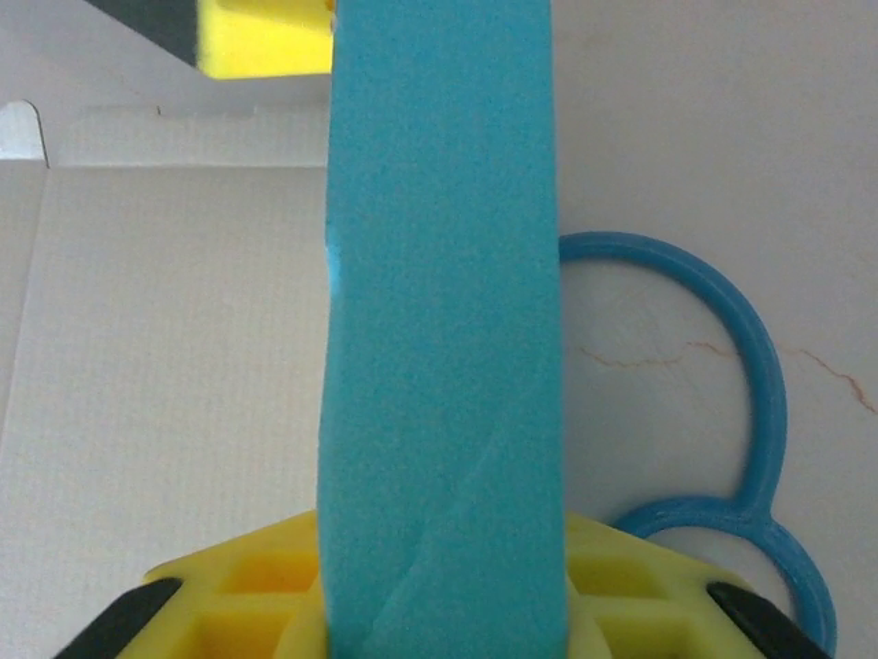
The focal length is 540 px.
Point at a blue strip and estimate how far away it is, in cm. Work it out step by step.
Location: (441, 488)
Opposite edges: (330, 331), (559, 327)
Apparent size = √((559 - 330)² + (331 - 327)²) = 229 px
Physical size ≈ 2.5 cm
Depth = focal length × physical size / apparent size = 540 × 2.5 / 229 = 5.9 cm
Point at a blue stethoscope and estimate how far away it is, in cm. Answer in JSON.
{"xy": [742, 515], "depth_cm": 15.7}
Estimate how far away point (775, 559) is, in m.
0.154
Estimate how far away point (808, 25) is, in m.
0.175
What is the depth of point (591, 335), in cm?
18.1
